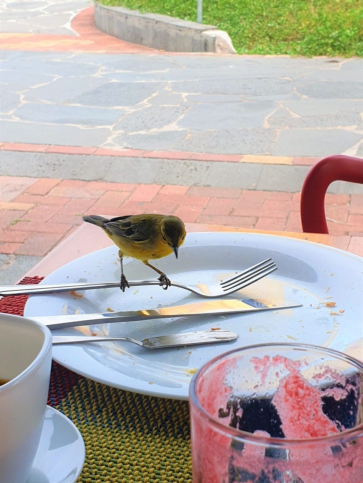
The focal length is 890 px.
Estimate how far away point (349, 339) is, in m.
0.61
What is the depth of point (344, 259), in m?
0.70
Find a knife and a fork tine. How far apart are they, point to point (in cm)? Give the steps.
Knife: at (166, 312), depth ~ 61.2 cm
Fork tine: at (249, 280), depth ~ 67.7 cm
Gap across the image ~ 6.5 cm
Depth gap = 67.7 - 61.2 = 6.5 cm
Total distance = sqrt(gap across the image**2 + depth gap**2) = sqrt(6.5**2 + 6.5**2) = 9.2 cm
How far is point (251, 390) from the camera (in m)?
0.42
